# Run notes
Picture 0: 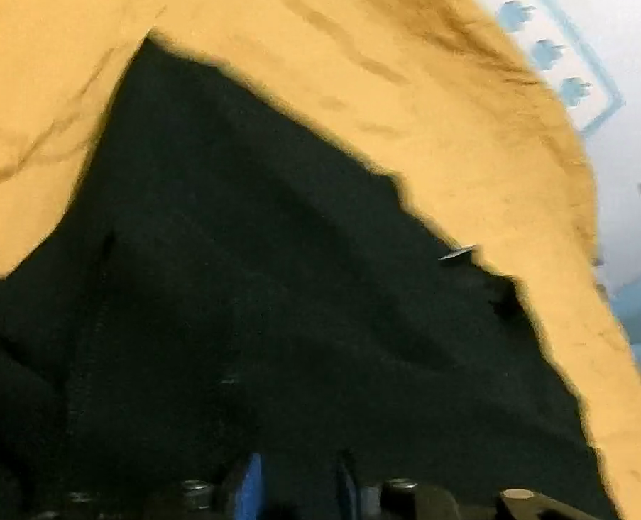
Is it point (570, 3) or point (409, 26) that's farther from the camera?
Point (570, 3).
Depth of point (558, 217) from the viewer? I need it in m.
1.29 meters.
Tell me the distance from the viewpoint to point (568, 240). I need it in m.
1.20 meters.
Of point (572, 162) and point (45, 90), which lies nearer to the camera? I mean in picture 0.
Point (45, 90).
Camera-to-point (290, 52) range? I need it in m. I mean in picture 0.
0.53 meters.
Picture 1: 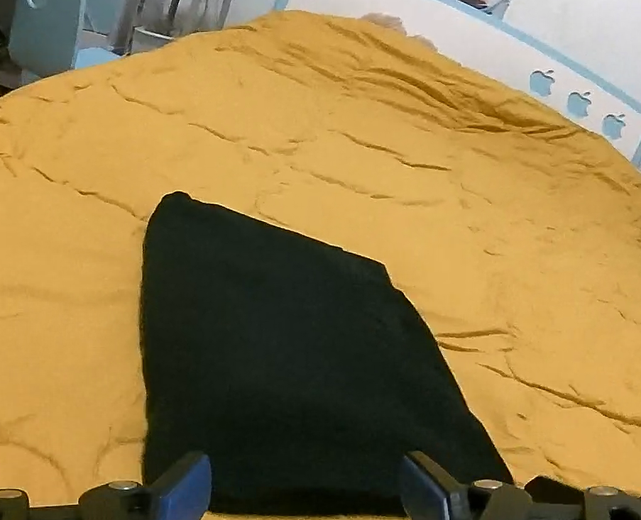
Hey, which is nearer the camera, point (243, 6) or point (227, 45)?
Point (227, 45).
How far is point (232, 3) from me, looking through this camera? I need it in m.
1.98 meters.
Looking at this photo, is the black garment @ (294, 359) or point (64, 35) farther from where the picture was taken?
Point (64, 35).
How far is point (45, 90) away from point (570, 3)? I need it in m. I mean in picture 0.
1.86 meters.
